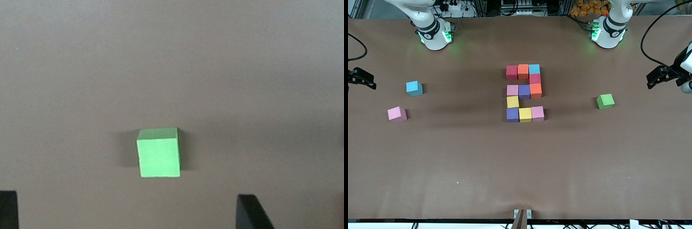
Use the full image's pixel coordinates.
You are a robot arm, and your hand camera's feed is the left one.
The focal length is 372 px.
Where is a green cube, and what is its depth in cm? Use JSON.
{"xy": [158, 153], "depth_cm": 54.9}
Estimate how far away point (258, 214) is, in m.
0.131
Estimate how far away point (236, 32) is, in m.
0.578
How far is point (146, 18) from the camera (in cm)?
58.2
